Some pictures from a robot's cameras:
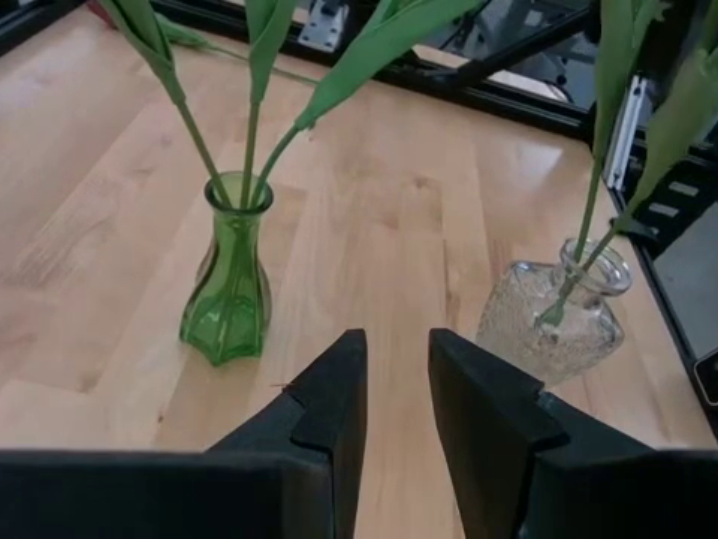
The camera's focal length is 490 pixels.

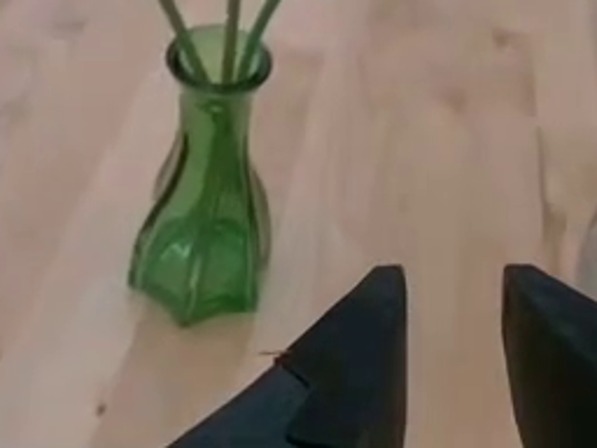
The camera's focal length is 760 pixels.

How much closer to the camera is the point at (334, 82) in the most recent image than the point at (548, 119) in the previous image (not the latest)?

0.258 m

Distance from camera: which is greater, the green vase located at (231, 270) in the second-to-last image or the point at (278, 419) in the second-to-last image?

the green vase located at (231, 270) in the second-to-last image

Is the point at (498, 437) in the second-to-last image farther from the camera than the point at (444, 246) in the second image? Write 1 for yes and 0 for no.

0

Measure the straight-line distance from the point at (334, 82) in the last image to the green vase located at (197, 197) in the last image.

0.182 m

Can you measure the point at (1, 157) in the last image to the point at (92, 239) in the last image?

0.068 m

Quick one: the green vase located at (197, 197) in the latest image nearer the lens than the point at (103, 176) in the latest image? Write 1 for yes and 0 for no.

1

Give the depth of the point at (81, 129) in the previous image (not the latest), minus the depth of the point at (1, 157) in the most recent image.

0.070 m

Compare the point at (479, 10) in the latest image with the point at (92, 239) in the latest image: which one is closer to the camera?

the point at (92, 239) in the latest image

